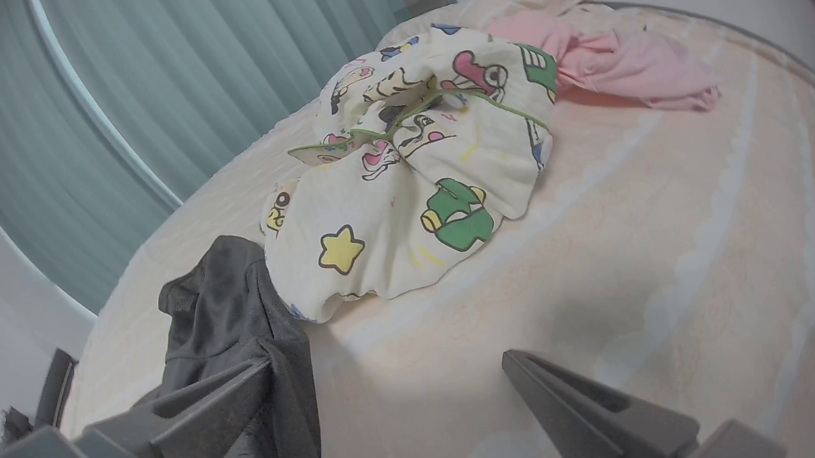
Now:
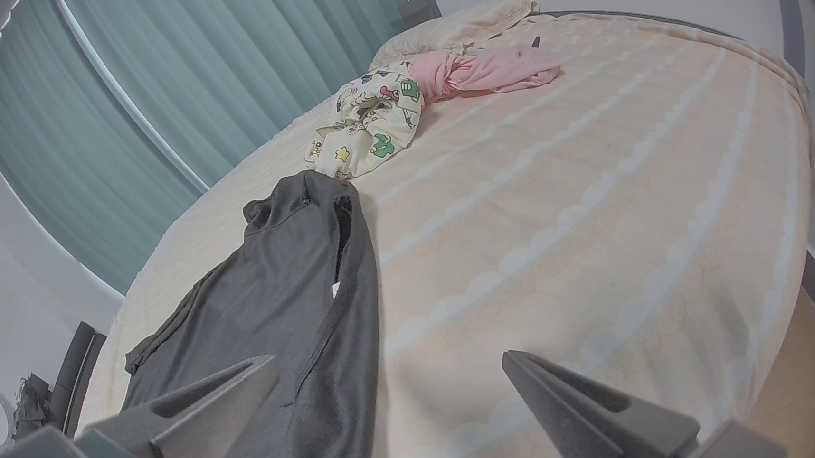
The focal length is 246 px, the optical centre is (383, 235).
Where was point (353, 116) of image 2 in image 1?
[371, 124]
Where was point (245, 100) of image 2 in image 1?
[222, 101]
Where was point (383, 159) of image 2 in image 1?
[463, 254]
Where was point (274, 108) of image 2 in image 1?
[256, 111]
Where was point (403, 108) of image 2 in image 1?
[526, 116]
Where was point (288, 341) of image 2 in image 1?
out of view
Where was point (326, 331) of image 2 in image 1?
out of view
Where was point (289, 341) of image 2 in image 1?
out of view
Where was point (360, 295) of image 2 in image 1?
out of view
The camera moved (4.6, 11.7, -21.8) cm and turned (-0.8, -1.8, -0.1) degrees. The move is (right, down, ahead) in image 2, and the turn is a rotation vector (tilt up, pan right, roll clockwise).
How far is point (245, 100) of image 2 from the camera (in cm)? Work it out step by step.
Match in image 1: (222, 101)
Lens distortion: too large to triangulate
Depth by eye: about 126.7 cm
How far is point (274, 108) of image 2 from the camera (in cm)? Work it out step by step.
Match in image 1: (256, 111)
Lens distortion: too large to triangulate
Depth by eye: about 135.7 cm
